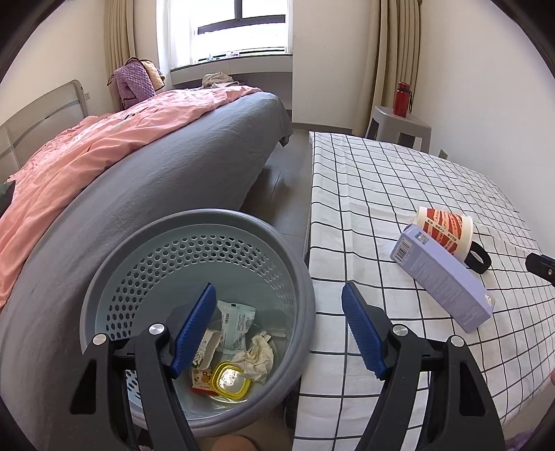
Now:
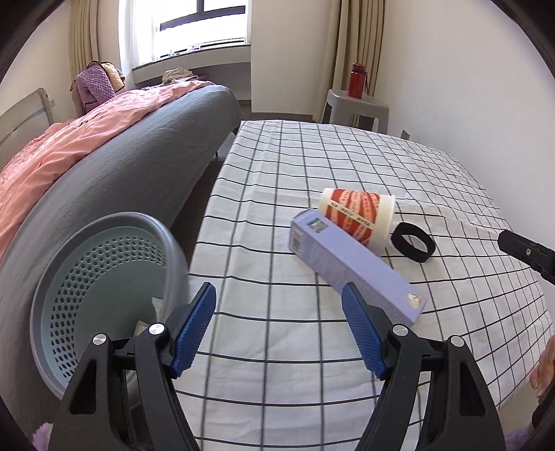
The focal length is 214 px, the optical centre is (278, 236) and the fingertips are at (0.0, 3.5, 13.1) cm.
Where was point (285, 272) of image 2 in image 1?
[391, 278]
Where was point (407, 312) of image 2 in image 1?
[488, 311]
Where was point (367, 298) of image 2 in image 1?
[460, 300]
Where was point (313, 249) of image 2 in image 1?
[418, 258]
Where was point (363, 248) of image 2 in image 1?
[455, 259]
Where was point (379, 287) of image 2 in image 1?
[471, 291]
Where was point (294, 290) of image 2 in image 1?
[401, 293]
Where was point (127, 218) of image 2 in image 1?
[217, 215]
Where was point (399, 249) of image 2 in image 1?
[466, 262]
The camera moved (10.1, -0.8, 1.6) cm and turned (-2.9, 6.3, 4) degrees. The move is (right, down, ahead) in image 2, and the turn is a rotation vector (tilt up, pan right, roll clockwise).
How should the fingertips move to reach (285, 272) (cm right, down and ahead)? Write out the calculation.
In image 1: (391, 278)
Lens distortion: too large to triangulate
Depth by eye ≈ 21.6 cm
Right of the camera = (x − centre x) × depth ÷ focal length = (285 − 278) × 21.6 ÷ 214 = 0.7 cm
Down from the camera = (y − centre y) × depth ÷ focal length = (272 − 236) × 21.6 ÷ 214 = 3.6 cm
Offset = (right, down, depth) − fingertips = (0.7, 3.6, 21.6) − (0.0, 3.5, 13.1) = (0.7, 0.1, 8.5) cm
If I closed now, would that point be between the fingertips? no
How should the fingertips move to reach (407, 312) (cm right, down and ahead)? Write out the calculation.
In image 1: (488, 311)
Lens distortion: too large to triangulate
Depth by eye ≈ 14.2 cm
Right of the camera ≈ 10.4 cm
Down from the camera ≈ 6.1 cm
Offset = (right, down, depth) − fingertips = (10.4, 6.1, 14.2) − (0.0, 3.5, 13.1) = (10.4, 2.6, 1.1) cm
If I closed now, would that point be between the fingertips? no
